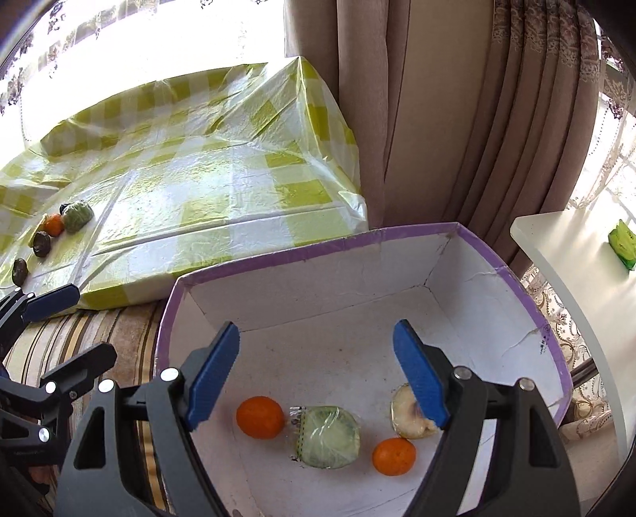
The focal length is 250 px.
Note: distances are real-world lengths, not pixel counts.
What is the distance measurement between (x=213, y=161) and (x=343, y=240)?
271 mm

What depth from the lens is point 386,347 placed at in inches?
10.41

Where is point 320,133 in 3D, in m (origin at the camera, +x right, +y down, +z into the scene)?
(0.004, -0.174, 0.302)

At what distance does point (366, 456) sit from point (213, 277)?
0.223 metres

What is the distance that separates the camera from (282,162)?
1.113 feet

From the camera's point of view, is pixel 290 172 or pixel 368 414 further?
pixel 290 172

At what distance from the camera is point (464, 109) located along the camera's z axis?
51.0 centimetres

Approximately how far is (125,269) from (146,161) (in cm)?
31.7

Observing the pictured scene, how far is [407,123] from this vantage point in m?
0.515

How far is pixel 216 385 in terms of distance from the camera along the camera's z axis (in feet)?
0.262

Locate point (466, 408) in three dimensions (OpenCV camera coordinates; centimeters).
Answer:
(4.5, 4.4, 5.4)

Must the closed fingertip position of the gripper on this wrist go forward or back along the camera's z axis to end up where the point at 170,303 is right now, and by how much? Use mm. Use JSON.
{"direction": "forward", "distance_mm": 35}

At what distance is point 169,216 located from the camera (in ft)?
0.794

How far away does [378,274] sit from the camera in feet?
0.891

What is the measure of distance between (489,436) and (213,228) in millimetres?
385

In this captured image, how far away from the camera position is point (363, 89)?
1.086 ft

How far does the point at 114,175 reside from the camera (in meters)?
0.342

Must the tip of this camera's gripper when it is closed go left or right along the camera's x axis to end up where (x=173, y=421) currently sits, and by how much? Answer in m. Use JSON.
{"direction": "left", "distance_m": 0.041}

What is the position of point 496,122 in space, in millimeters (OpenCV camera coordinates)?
(498, -389, 462)

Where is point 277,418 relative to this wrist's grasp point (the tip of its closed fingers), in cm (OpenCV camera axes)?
(-3.7, 10.2, 5.4)

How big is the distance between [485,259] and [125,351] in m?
0.357

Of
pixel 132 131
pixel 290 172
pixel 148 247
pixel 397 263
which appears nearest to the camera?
pixel 148 247

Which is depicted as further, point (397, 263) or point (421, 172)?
point (421, 172)

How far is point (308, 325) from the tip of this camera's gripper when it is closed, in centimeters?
16.0

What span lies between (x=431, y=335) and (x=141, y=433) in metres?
0.313

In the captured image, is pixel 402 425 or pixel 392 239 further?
pixel 392 239

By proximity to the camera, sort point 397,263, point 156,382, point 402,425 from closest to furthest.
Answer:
point 156,382 < point 402,425 < point 397,263
